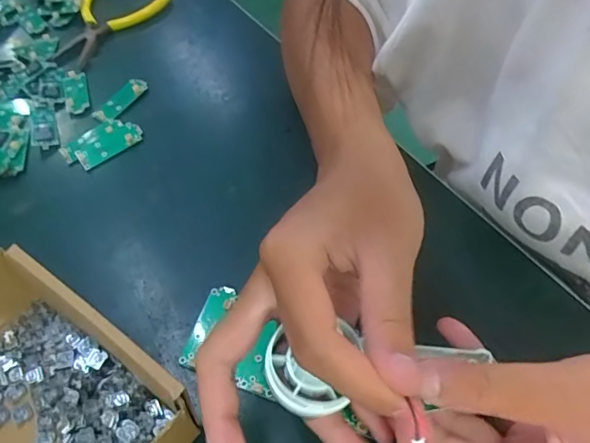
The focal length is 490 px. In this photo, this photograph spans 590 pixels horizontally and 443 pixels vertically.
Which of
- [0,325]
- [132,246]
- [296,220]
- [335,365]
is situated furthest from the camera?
[132,246]

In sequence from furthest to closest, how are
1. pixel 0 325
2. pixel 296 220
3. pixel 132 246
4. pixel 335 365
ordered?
pixel 132 246
pixel 0 325
pixel 296 220
pixel 335 365

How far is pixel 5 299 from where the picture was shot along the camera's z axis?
0.275 meters

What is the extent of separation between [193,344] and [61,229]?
0.436 ft

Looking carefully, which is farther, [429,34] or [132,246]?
[132,246]

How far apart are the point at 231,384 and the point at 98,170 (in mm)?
222

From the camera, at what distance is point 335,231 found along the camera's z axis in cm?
19.6

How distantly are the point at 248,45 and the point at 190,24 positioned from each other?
5.9cm

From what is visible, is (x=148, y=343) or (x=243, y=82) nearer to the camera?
(x=148, y=343)

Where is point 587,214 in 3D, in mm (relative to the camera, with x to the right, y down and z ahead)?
(140, -3, 248)

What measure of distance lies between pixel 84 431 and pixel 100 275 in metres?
0.097

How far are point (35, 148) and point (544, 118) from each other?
0.339 meters

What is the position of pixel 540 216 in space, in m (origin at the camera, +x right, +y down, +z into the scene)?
(0.129, -0.003, 0.270)

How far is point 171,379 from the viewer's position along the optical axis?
0.707 feet

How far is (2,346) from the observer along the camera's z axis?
272 mm

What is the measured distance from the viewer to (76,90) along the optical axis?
0.404 m

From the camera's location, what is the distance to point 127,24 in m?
0.452

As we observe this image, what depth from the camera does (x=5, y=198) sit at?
1.126 ft

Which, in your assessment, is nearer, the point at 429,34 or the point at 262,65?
the point at 429,34

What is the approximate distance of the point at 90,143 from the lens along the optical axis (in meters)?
0.367

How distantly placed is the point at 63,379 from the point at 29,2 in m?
0.397

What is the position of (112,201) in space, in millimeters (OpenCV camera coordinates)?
(-130, -14, 342)

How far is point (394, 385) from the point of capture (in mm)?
169
